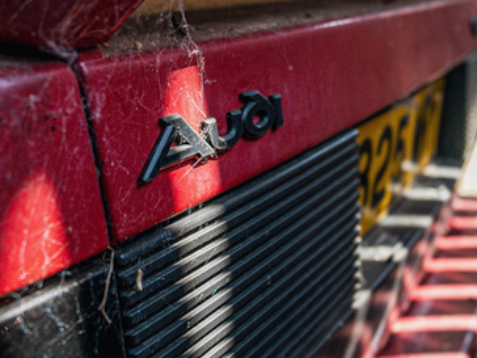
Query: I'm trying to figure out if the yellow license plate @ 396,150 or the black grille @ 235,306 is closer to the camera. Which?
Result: The black grille.
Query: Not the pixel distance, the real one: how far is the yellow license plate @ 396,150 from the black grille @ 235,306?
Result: 44.5 centimetres.
